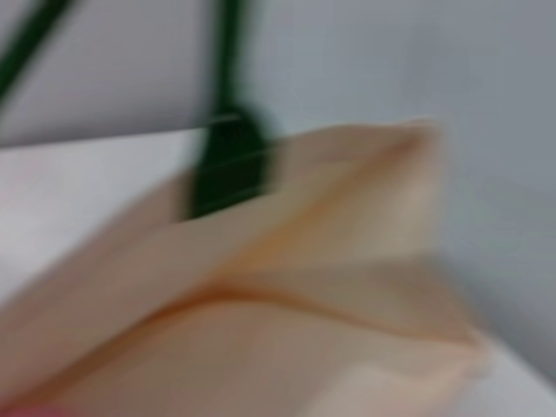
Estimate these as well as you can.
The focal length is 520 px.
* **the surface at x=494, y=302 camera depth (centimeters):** 44.9
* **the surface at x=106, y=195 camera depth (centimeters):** 55.4
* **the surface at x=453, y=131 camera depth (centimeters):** 46.1
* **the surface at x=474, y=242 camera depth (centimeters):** 45.8
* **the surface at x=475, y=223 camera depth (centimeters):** 45.4
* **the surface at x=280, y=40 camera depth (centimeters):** 71.2
